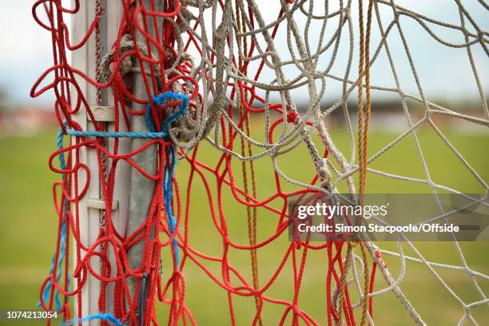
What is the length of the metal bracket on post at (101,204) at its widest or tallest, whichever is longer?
4.0 centimeters
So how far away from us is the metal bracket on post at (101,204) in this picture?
105.1 centimeters
